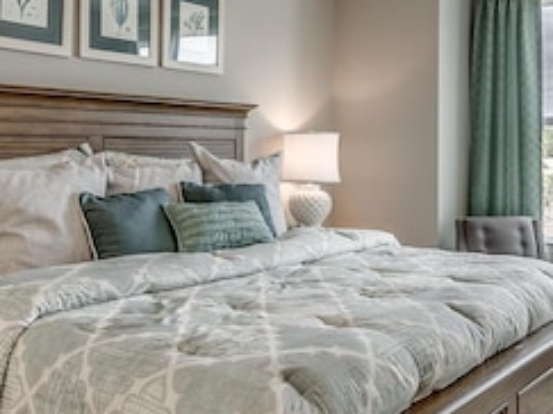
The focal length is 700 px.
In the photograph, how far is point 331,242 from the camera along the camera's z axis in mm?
3228

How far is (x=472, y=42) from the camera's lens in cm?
490

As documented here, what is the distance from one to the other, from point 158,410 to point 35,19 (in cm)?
240

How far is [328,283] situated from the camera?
2554 millimetres

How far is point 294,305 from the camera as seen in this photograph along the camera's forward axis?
2191mm

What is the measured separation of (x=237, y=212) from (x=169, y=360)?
4.75ft

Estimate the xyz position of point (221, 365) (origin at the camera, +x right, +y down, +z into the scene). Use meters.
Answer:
(-0.11, 0.34, 1.60)

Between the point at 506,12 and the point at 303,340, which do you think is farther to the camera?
the point at 506,12

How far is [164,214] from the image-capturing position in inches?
116

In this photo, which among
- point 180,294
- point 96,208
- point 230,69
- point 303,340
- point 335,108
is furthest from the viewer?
point 335,108

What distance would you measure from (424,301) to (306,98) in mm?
2875

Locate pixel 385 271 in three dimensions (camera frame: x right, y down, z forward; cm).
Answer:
(44, 25, 279)

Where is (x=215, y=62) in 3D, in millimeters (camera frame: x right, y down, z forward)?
(-363, -890, 4229)

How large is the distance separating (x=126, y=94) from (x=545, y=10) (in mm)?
2988

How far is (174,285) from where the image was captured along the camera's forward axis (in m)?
2.42

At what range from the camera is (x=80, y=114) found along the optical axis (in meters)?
3.44

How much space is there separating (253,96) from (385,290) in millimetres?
2382

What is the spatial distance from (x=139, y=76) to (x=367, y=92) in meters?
1.77

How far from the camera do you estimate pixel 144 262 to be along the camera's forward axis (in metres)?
2.51

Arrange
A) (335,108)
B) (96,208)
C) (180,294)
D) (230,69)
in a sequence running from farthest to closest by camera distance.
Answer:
(335,108) > (230,69) > (96,208) > (180,294)

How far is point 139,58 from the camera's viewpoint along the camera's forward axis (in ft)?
12.6

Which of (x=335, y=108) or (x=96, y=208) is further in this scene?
(x=335, y=108)

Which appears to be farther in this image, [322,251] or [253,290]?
[322,251]
